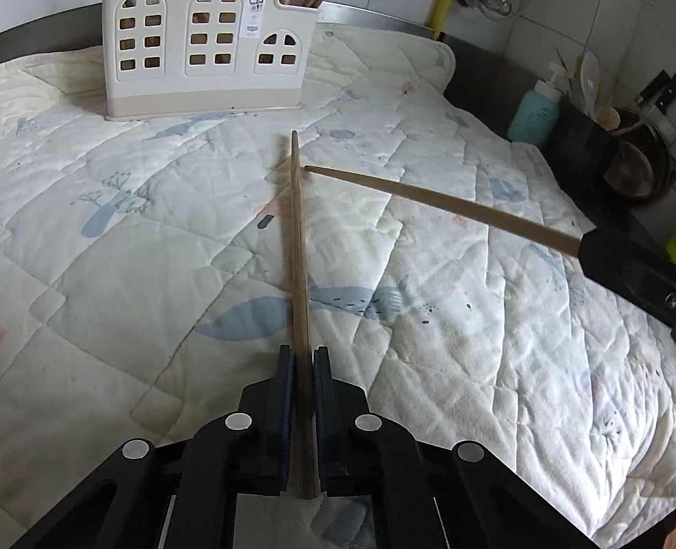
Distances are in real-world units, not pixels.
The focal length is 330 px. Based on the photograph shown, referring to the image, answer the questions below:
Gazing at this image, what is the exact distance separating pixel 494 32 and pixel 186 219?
63.6 cm

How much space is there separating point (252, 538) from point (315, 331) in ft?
0.281

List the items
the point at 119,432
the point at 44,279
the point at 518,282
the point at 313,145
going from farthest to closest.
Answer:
the point at 313,145
the point at 518,282
the point at 44,279
the point at 119,432

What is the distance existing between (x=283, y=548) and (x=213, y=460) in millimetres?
50

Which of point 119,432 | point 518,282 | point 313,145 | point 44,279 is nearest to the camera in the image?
point 119,432

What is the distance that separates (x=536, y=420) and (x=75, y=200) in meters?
0.280

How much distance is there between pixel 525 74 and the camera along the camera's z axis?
470 millimetres

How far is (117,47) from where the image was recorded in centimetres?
18.0

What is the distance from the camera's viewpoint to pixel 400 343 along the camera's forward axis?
14.4 cm

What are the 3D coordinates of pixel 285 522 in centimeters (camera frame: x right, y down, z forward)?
(-1.5, 8.0, 8.4)

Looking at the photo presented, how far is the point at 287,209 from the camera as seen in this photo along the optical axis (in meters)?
0.185

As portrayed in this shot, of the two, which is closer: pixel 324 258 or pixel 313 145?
pixel 324 258

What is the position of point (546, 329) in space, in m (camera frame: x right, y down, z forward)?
(0.127, 0.033, 0.172)

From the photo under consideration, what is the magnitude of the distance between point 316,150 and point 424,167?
9.5 cm

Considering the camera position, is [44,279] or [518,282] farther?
[518,282]

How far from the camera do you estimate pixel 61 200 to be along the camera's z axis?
0.148 m

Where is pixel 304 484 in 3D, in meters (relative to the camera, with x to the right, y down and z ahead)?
(-0.010, 0.070, 0.095)

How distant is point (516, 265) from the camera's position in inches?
8.10

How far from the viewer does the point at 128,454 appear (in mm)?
58

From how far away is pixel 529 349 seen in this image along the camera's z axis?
159mm

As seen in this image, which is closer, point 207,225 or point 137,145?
point 207,225

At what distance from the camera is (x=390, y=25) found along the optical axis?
373mm

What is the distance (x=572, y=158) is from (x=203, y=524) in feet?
1.858
